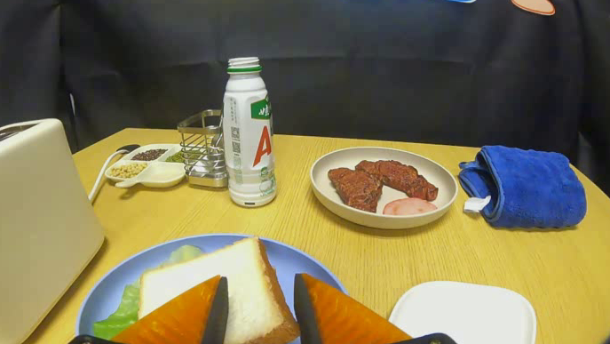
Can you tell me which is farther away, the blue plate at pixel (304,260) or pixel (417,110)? Pixel (417,110).
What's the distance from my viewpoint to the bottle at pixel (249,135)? Approximately 33.1cm.
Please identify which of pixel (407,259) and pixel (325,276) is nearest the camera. Pixel (325,276).
